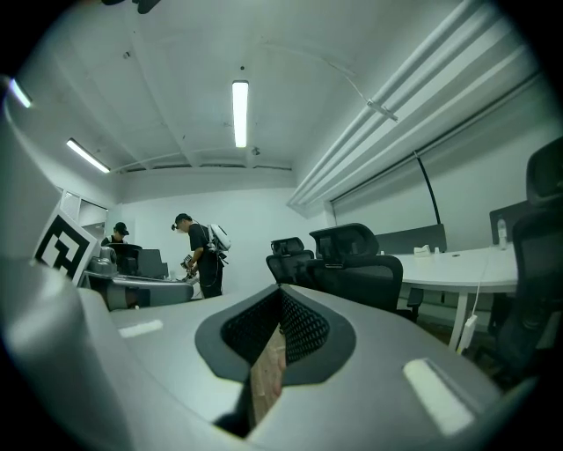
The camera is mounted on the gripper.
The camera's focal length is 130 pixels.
camera to the surface at 266,156 distance pls
Answer:
306 cm
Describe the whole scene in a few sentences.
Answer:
A fisheye view shows an office-like room with white walls, a white ceiling and strip lights. Black mesh-backed chairs stand near a white table on the right, while two people in dark clothes and caps are at a desk on the left. In the foreground are the pale surfaces of a gripper with dark, textured fingers.
Distance of the chair at 356,263 from the lens?
Answer:
48 cm
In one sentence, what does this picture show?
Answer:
It shows a wide-angle view from a gripper camera of a white-walled office with black chairs, desks and two people in the background.
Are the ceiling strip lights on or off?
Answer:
On
